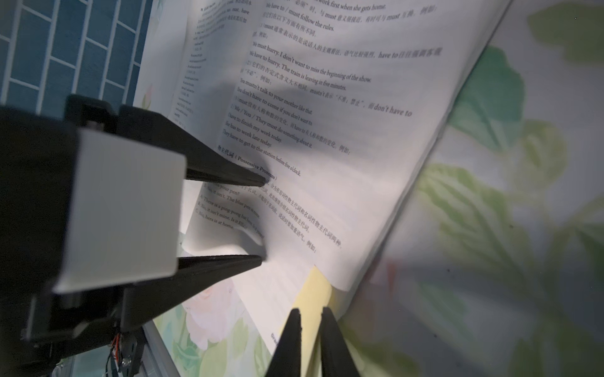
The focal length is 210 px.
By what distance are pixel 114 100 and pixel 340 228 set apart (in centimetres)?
66.1

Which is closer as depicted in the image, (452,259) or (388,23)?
(452,259)

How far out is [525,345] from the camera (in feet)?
0.259

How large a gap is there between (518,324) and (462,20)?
12.6 centimetres

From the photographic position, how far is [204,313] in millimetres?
213

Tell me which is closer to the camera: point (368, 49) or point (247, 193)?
point (368, 49)

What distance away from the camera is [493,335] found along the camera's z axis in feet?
0.277

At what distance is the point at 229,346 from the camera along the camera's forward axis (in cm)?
18.2

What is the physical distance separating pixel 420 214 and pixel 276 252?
97 mm

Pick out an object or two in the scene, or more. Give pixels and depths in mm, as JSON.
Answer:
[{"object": "lifted page", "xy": [352, 183], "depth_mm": 123}, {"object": "open white textbook", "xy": [327, 97], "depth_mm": 139}, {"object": "pale yellow paper sticky note", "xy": [314, 290], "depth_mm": 131}]

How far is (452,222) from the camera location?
0.097 metres

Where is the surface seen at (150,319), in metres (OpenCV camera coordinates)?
(-0.078, 0.059, 0.107)

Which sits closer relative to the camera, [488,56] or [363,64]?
[488,56]

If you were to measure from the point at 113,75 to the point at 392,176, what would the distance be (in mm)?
680

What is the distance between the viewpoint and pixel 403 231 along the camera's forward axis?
0.354ft

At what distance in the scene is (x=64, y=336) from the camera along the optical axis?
3.71 inches

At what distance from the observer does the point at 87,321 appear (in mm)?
100

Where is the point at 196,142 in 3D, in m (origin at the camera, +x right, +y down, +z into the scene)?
(-0.063, -0.028, 0.123)
